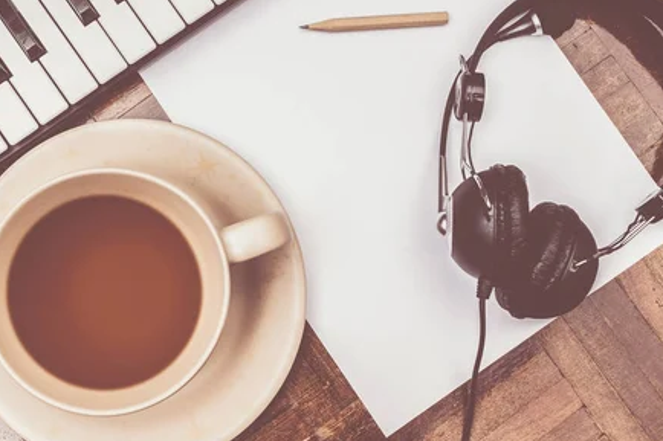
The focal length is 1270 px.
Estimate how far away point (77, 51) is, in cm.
71.7
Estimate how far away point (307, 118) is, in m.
0.736
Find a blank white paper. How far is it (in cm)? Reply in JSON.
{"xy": [387, 141], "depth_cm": 73.8}
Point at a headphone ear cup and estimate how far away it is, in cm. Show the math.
Pixel: (492, 228)
Endpoints: (480, 276), (500, 165)
Size in pixels = √((500 - 480)² + (276 - 165)²) = 113 px
True size ≈ 6.2 cm
Distance from the camera = focal length × true size / size in pixels = 1270 × 6.2 / 113 = 69.7 cm
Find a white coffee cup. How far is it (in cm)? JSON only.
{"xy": [200, 244], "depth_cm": 65.4}
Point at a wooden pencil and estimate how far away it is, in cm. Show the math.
Pixel: (379, 22)
Endpoints: (301, 26), (448, 17)
Size in pixels = √((448 - 301)² + (26 - 17)²) = 147 px
True size ≈ 8.5 cm
Distance from the camera = focal length × true size / size in pixels = 1270 × 8.5 / 147 = 73.4 cm
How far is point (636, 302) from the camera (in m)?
0.757
